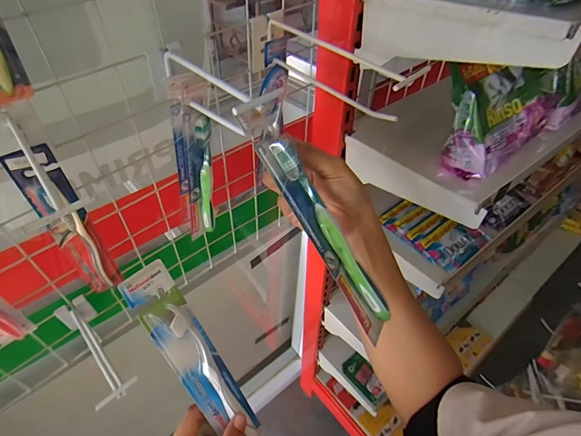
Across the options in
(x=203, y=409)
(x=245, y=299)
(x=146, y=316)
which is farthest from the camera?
(x=245, y=299)

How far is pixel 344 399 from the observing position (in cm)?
116.2

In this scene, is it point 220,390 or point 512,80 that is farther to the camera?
point 512,80

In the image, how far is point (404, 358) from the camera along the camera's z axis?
364 millimetres

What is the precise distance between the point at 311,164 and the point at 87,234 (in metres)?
0.26

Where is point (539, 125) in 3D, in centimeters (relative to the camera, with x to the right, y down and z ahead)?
(32.3, -12.1, 48.0)

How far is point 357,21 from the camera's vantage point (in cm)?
43.2

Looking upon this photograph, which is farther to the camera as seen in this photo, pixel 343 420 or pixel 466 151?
pixel 343 420

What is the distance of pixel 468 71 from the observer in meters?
0.42

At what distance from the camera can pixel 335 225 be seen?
29.7 cm

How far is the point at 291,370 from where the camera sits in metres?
1.43

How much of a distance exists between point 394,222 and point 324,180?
1.130 feet

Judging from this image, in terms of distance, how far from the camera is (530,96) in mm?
470

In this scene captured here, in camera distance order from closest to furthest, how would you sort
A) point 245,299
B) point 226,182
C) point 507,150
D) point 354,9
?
point 354,9, point 507,150, point 226,182, point 245,299

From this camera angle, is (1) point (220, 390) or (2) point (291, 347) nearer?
(1) point (220, 390)

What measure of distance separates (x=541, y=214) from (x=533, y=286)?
594 mm

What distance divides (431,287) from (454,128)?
24.4 centimetres

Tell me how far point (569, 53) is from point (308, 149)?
223 mm

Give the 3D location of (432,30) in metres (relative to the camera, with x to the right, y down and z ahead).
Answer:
(0.147, -0.195, 0.372)

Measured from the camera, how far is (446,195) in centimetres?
45.1

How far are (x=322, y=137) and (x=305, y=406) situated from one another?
119.5cm

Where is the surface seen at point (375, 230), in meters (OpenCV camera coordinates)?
(0.081, 0.012, 0.342)

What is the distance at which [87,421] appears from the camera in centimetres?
126.4
